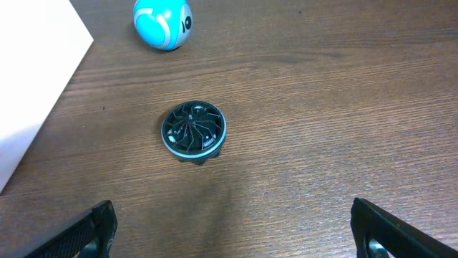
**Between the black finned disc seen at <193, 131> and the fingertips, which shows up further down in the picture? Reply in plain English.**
The fingertips are further down in the picture.

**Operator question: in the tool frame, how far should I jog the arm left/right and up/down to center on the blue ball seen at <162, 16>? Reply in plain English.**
The sideways and vertical offset from the gripper's axis to the blue ball seen at <162, 16> is 0.062 m left and 0.076 m up.

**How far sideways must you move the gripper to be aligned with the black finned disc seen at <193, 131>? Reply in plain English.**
I need to move sideways to line up with the black finned disc seen at <193, 131>, and the move is 0.027 m left.

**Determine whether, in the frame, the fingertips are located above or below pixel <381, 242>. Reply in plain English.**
In the frame, the fingertips are above pixel <381, 242>.

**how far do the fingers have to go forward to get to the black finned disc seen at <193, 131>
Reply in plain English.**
Along where the gripper points, the separation between its tips and the black finned disc seen at <193, 131> is 0.095 m.

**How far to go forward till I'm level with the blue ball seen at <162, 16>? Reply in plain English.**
Along where the gripper points, the separation between its tips and the blue ball seen at <162, 16> is 0.170 m.

